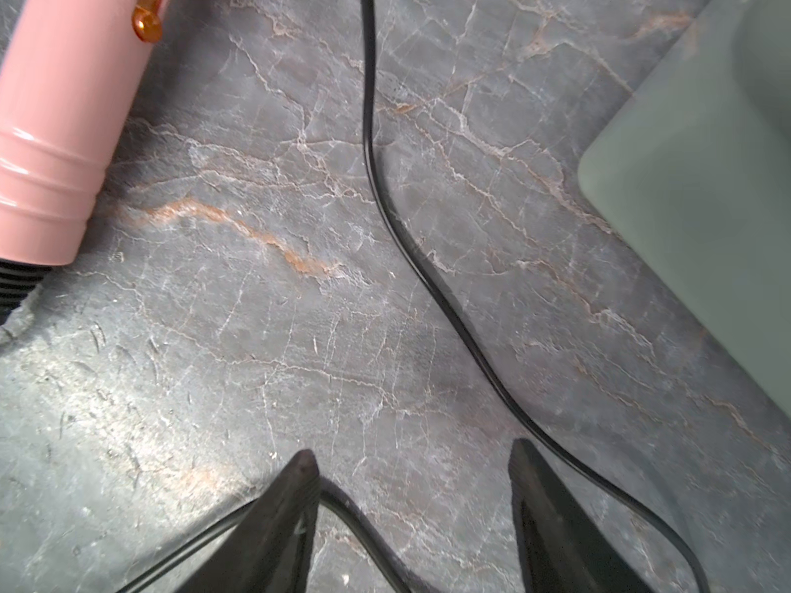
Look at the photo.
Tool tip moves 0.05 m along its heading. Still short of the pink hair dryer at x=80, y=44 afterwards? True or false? True.
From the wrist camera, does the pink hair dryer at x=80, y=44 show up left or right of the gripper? Left.
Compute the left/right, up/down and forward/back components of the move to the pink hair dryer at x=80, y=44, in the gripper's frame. 0.119 m to the left, 0.108 m up and 0.080 m forward.
